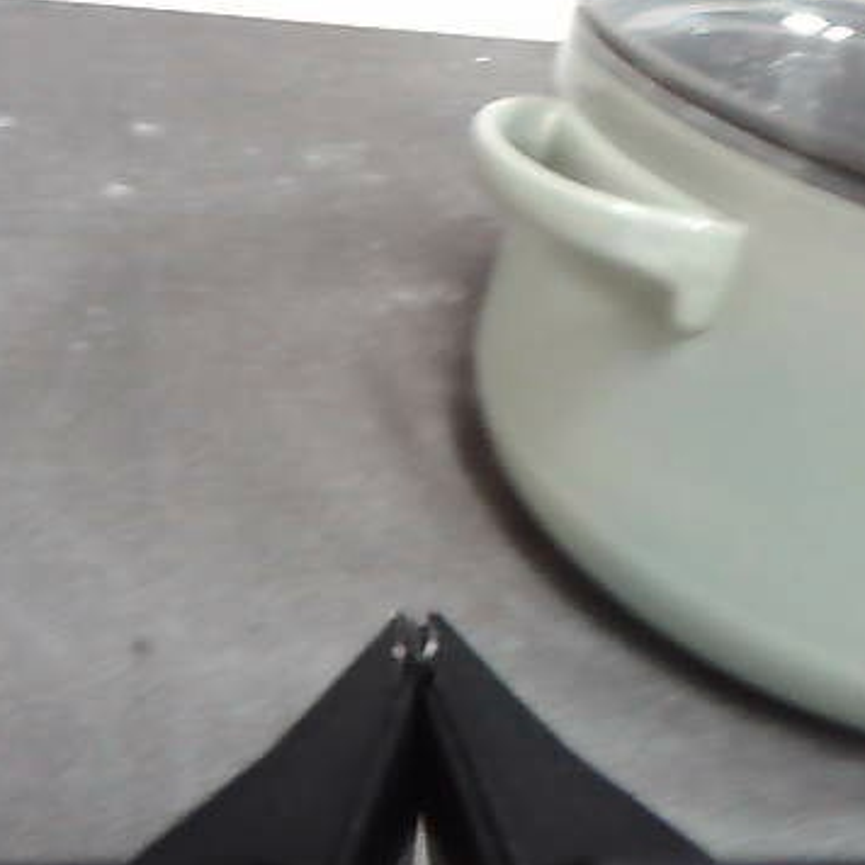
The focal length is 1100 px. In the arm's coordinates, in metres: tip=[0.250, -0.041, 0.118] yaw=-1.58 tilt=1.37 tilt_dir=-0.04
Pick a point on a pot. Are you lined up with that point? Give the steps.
Pot: at (839, 453)
Where the gripper would land if lowered vertically: below the picture
Gap right in the picture ≈ 0.090 m
Gap up in the picture ≈ 0.091 m
Picture right, in the arm's axes = (cos(yaw), sin(yaw)) = (cos(-1.58), sin(-1.58)) = (-0.009, -1.000)
Picture up, in the arm's axes = (-sin(yaw), cos(yaw)) = (1.000, -0.009)
Move = gap right * picture right + gap up * picture up = 0.090 * (-0.009, -1.000) + 0.091 * (1.000, -0.009) = (0.090, -0.091) m
Target = tip + move = (0.250, -0.041) + (0.090, -0.091) = (0.340, -0.132) m
Distance to move = sqrt(0.090^2 + (-0.091)^2) = 0.128 m
Lined up (within 0.02 m)? 0.128 >= 0.02, so no
